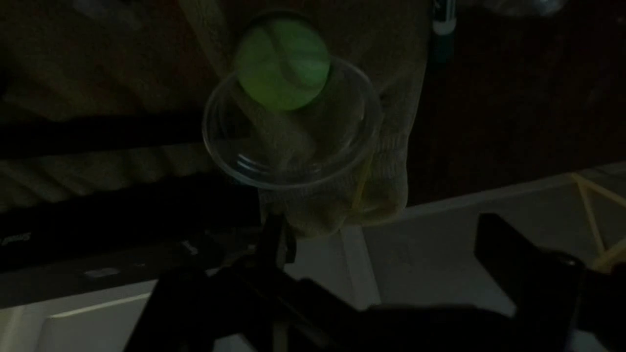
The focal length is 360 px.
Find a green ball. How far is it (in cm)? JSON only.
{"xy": [281, 56], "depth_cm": 21.2}
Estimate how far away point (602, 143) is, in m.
0.45
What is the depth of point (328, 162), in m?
0.37
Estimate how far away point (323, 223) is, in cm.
44.8
